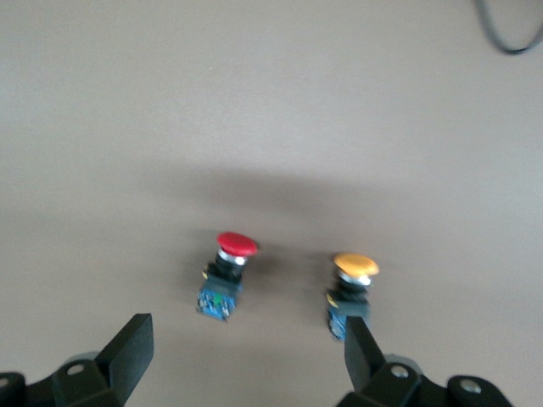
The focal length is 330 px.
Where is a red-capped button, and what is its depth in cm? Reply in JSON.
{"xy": [236, 245], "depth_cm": 30.5}
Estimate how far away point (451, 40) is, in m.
0.30
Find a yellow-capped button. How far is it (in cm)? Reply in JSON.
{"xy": [357, 266], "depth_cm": 31.0}
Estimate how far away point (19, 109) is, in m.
0.31
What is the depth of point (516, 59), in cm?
30.6
